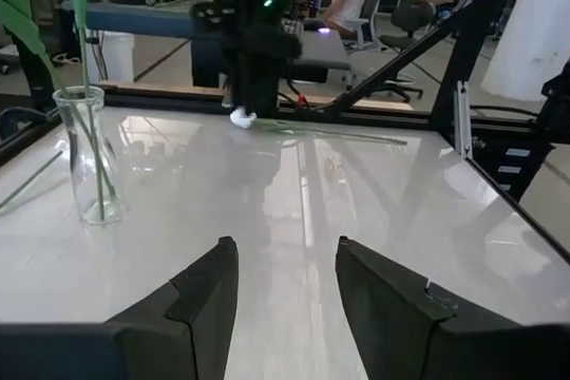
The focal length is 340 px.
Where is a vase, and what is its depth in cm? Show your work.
Pixel: (94, 172)
Edge pixels: (77, 86), (105, 223)
Apparent span = √((105 − 77)² + (223 − 86)²) = 140 px
Actual span ≈ 15.3 cm
Depth = focal length × actual span / apparent span = 340 × 15.3 / 140 = 37.2 cm
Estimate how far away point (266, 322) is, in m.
0.300
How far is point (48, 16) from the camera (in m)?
3.576
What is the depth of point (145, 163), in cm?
51.4
